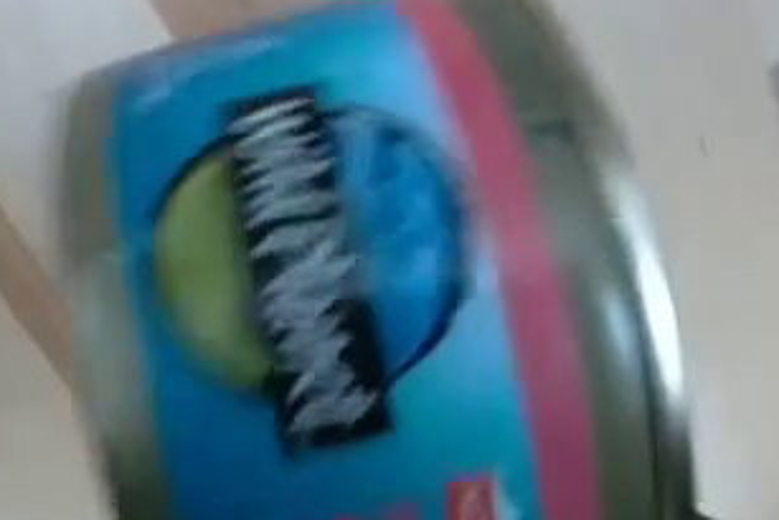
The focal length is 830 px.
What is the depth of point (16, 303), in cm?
12.3
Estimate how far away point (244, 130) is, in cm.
6.5
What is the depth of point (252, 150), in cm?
6.4
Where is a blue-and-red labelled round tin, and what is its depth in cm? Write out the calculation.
Pixel: (374, 323)
Edges: (100, 448), (665, 292)
Apparent size = √((665 − 100)² + (448 − 292)²) = 586 px
True size ≈ 4.5 cm
Distance from the camera = focal length × true size / apparent size = 830 × 4.5 / 586 = 6.4 cm
